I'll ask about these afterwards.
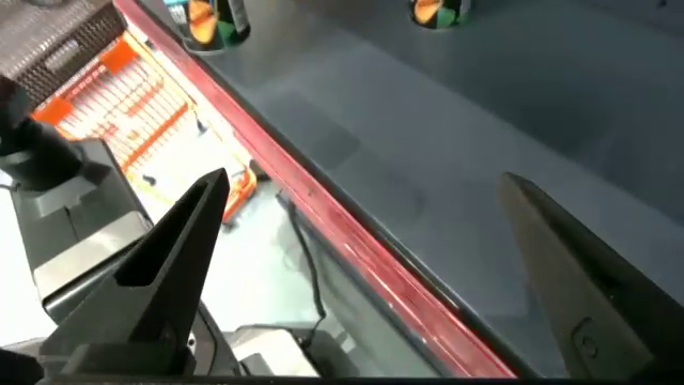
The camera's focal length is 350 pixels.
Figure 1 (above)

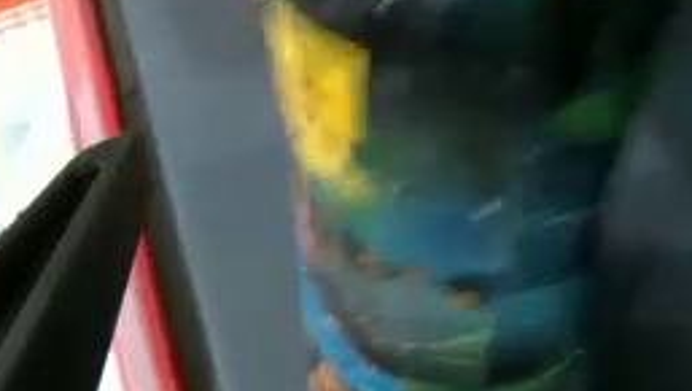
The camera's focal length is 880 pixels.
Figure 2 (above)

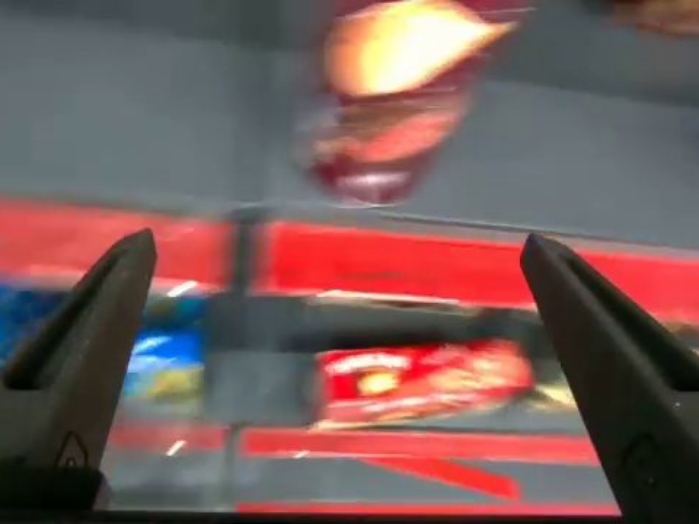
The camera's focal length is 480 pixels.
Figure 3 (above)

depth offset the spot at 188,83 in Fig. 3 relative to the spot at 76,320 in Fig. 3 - 183 mm.
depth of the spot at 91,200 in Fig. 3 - 219 mm.
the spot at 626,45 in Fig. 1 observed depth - 296 mm.
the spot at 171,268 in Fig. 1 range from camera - 83 mm.
